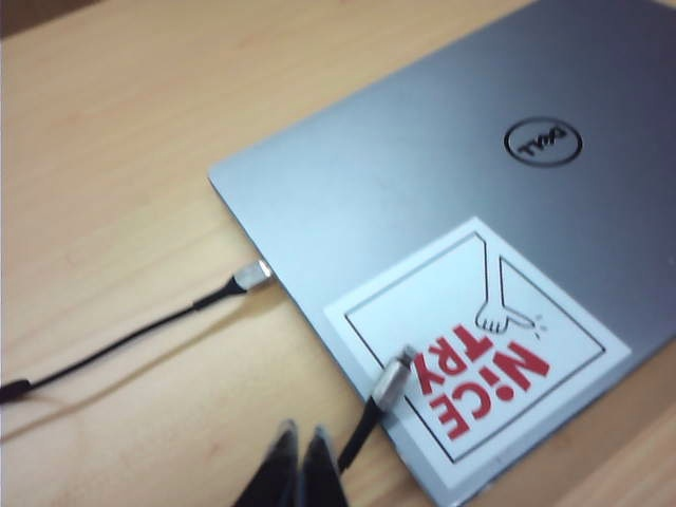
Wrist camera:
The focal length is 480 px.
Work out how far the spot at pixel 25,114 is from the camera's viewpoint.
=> 16.1 inches
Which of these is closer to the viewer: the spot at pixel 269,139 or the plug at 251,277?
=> The plug at 251,277
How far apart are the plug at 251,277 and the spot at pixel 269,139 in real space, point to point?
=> 3.9 inches
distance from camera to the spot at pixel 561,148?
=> 10.3 inches
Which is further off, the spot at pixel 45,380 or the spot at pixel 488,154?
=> The spot at pixel 488,154
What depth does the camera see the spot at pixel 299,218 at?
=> 10.1 inches
